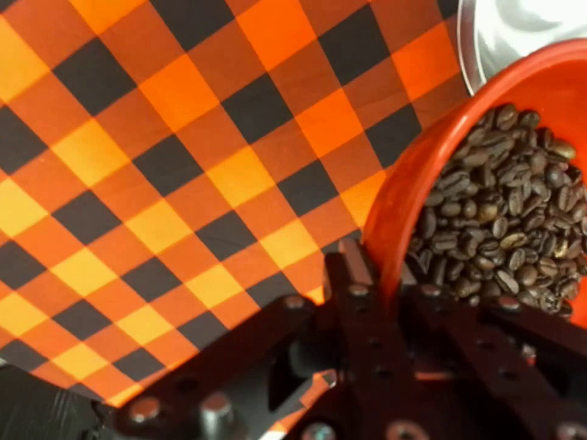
Does the gap between the lens and the dish @ column 502, row 37 exceed 21cm? Reply YES or NO.
YES

So how far away from us is the spot at pixel column 295, row 315 in this picture?
I'd estimate 11.5cm.

How far off is the spot at pixel column 515, row 134 from whoever took this picture?
Its depth is about 20.3cm.

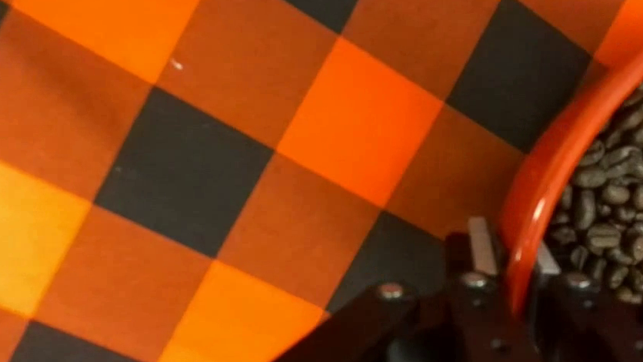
Does the gap between the lens and the spot at pixel column 529, row 188 exceed 23cm? Reply YES or NO.
NO

So how far away from us is the spot at pixel column 170, row 25 in this picture?
I'd estimate 16.9cm.

How far off is the spot at pixel column 574, row 212 from whoever took this picture?
Its depth is about 17.8cm.

